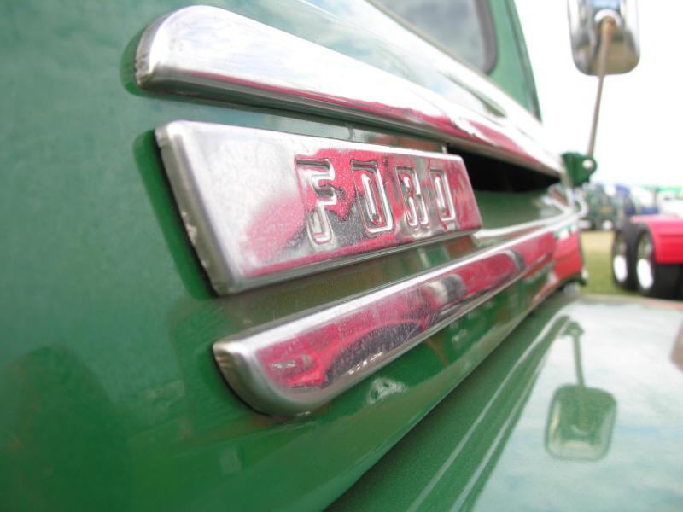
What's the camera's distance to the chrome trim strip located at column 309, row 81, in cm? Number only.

55.8

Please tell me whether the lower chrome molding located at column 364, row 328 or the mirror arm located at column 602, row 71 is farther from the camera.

mirror arm

